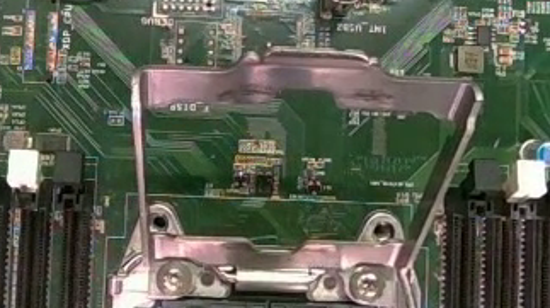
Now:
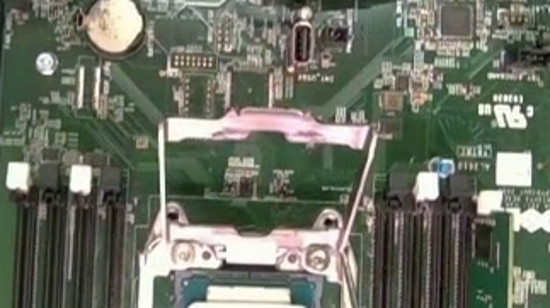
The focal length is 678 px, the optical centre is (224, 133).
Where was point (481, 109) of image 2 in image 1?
out of view
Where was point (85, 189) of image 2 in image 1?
[31, 184]
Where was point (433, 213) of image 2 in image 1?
[530, 218]
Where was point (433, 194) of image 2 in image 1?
[538, 191]
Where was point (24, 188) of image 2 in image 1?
out of view
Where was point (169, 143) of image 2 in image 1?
[153, 113]
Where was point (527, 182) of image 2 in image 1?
out of view
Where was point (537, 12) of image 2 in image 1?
out of view
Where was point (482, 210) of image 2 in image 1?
out of view
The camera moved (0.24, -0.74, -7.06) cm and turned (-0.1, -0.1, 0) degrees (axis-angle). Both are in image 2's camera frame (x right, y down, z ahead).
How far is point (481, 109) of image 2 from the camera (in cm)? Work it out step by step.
Match in image 1: out of view, so can't triangulate
Depth ≈ 24.4 cm
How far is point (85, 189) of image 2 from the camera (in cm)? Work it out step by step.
Match in image 1: (31, 184)
Lens distortion: small
With the camera's turn undone = (31, 184) rotated by (0.1, 0.1, 0) degrees = (32, 183)
Shift in x = 32 - 85 = -53 px
Pixels from centre = 32 - 224 = -192 px
Depth = (focal length · move right - pixels from centre · move ahead) / shift = (678 · 0.24 - (-192) · (-7.06)) / (-53) = (162.72 - 1355.52) / (-53) = -1192.8 / (-53) = 22.5 cm
